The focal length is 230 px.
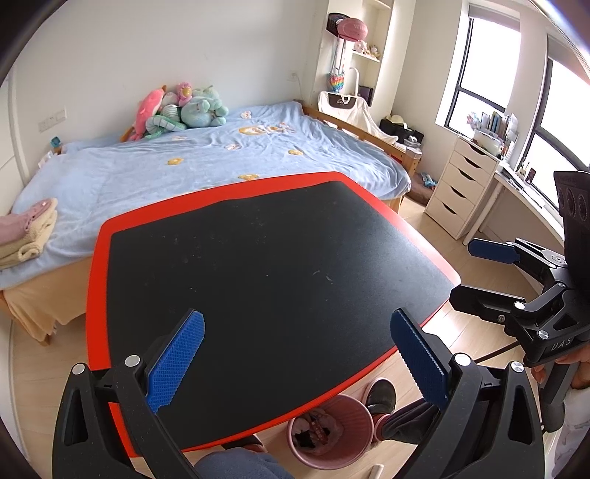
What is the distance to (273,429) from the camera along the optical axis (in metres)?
0.53

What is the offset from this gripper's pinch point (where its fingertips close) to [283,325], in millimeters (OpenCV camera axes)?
(-20, 75, 182)

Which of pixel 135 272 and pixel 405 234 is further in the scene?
pixel 405 234

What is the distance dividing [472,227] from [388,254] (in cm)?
134.5

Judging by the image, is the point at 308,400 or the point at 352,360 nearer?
the point at 308,400

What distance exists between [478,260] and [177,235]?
1.75 meters

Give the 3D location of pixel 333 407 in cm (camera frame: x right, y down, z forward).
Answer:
(10.4, 45.9, 53.3)

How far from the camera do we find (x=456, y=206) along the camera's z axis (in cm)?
127.7

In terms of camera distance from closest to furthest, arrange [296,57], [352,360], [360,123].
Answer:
[352,360] → [296,57] → [360,123]

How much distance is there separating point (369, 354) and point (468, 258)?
4.675 feet

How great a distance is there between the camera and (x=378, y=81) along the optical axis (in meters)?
1.51

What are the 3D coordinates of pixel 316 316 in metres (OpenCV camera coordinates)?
(0.029, 0.101, 0.330)

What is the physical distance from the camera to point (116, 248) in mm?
357

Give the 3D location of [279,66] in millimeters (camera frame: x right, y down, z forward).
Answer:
(-131, -1347, 1268)

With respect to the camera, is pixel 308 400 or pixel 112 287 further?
pixel 112 287

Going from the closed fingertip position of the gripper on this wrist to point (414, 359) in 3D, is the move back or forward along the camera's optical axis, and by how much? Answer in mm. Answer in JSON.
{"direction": "back", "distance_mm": 53}

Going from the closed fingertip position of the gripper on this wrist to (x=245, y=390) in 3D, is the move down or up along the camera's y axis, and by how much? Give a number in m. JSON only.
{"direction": "down", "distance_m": 0.142}

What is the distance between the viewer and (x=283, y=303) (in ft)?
1.11

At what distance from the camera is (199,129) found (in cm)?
109.3

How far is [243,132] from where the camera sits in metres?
1.10

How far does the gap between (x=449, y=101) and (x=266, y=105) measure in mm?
1750

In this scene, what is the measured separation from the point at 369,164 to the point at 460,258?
3.008ft

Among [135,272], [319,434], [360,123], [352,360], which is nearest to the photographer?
[352,360]

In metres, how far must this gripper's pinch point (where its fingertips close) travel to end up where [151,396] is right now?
0.09

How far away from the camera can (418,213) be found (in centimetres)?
150.4

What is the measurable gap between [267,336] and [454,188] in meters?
1.57

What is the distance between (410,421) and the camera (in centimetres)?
32.2
